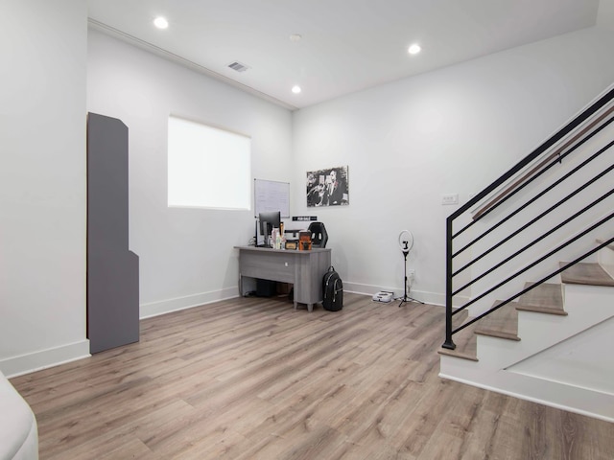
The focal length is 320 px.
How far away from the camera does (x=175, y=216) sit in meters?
4.17

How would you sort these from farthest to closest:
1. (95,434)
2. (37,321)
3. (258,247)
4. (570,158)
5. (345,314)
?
(258,247), (345,314), (570,158), (37,321), (95,434)

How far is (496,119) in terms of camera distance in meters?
3.97

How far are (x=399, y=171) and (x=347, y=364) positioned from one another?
10.2 ft

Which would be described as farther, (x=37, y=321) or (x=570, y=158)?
(x=570, y=158)

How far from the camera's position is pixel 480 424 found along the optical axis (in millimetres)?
1752

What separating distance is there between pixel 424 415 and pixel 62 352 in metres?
2.74

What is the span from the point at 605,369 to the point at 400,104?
3.94 m

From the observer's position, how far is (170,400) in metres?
2.02

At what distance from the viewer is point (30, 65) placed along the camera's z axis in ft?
8.05

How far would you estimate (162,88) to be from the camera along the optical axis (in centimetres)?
404

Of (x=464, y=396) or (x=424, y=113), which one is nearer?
(x=464, y=396)

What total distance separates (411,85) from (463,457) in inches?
177

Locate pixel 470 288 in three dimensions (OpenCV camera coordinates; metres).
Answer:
(2.06, 0.74, 4.04)

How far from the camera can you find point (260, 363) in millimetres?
2539

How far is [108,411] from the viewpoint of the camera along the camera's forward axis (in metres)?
1.90

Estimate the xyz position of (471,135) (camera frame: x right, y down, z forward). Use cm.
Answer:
(213, -122, 414)

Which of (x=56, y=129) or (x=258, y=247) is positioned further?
(x=258, y=247)

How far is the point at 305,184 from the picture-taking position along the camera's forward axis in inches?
226

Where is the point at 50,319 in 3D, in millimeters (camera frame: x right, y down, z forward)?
(-2033, 711, 2539)

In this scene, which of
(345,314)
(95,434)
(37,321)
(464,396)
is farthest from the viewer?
(345,314)

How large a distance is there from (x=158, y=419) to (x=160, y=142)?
3.26 m

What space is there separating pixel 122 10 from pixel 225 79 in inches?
64.8
